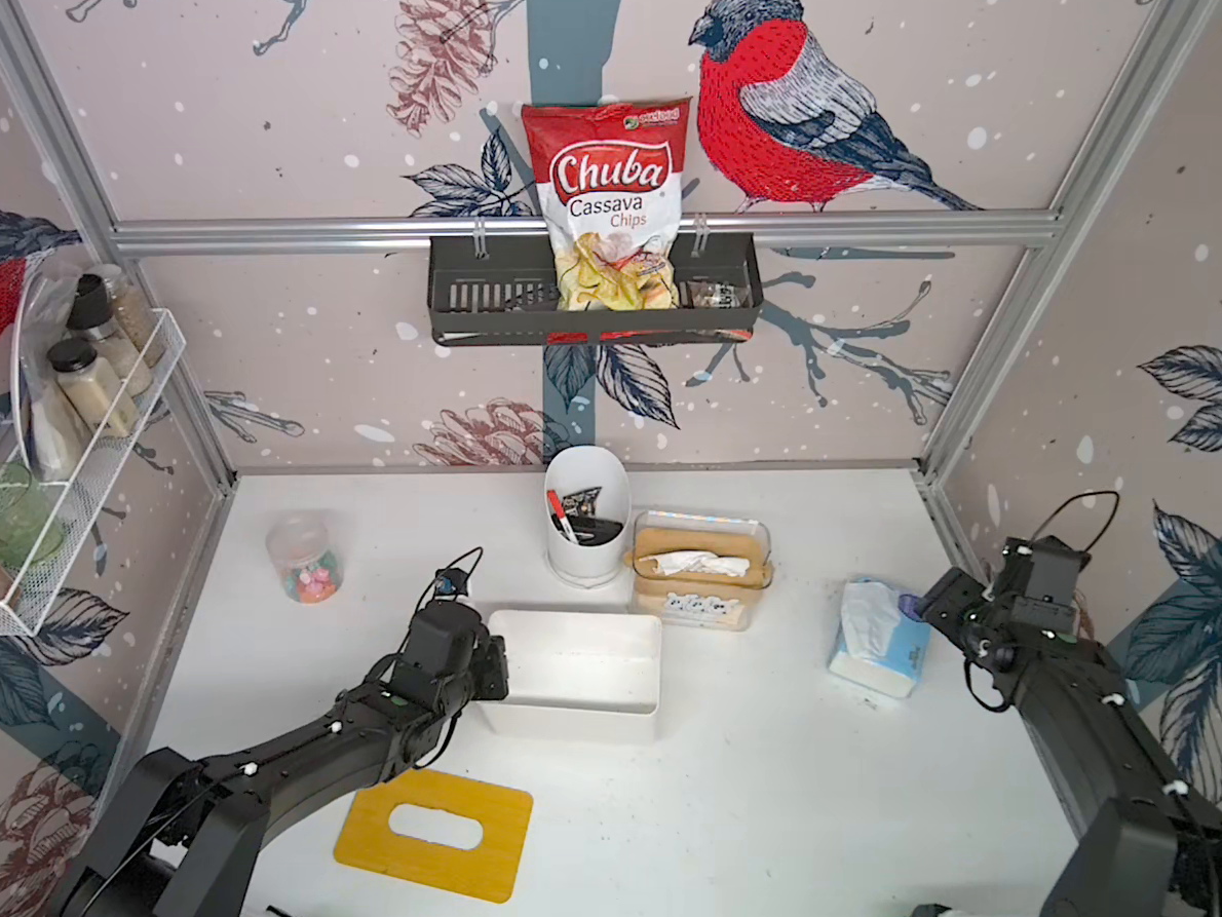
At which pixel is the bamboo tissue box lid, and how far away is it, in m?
(748, 544), 1.031 m
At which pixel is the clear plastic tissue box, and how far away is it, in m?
(687, 570), 0.949 m
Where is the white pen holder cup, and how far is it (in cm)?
(586, 488), 105.1 cm
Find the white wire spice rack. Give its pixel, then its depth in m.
(91, 359), 0.770 m
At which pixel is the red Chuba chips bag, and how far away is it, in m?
(612, 185), 0.818 m
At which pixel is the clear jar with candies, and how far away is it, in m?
(312, 569), 1.066 m
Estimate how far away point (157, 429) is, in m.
1.101
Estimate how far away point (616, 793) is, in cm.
89.4
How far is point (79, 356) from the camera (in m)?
0.763
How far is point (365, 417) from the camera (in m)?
1.212
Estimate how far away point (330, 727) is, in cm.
59.3
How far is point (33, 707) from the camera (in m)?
0.837
